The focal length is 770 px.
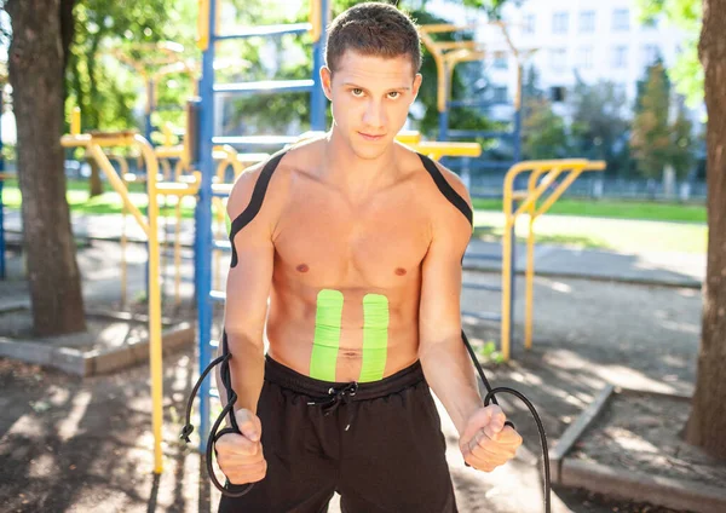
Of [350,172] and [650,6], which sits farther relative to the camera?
[650,6]

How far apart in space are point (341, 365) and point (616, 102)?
43.1 metres

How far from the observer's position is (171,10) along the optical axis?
1530 cm

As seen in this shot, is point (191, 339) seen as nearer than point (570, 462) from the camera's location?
No

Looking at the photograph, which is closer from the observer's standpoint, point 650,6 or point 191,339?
point 191,339

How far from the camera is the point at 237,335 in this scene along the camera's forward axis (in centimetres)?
194

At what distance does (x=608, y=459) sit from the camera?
387cm

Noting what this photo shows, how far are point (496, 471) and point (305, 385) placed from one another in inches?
87.0

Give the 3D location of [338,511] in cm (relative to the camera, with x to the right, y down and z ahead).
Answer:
(-11, 117, 353)

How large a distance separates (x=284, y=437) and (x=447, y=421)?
287 cm

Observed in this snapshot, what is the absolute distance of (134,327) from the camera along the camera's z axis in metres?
6.58

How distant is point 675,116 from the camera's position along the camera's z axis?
40.9 meters

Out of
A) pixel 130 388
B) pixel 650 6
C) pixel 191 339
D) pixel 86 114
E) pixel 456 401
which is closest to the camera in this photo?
pixel 456 401

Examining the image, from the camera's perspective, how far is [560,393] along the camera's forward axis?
5332 millimetres

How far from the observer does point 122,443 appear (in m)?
4.26

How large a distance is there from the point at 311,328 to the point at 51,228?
182 inches

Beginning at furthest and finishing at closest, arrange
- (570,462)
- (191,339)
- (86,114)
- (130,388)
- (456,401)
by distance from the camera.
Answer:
(86,114), (191,339), (130,388), (570,462), (456,401)

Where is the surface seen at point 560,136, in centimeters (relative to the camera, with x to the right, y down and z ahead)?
(1017, -619, 3941)

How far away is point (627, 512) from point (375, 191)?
2.30 m

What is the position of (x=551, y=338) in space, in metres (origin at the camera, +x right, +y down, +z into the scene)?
(1.72, 0.75, 7.03)

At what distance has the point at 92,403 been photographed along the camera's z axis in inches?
192

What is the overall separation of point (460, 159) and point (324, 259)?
15787 mm

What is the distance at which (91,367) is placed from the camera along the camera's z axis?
17.9ft
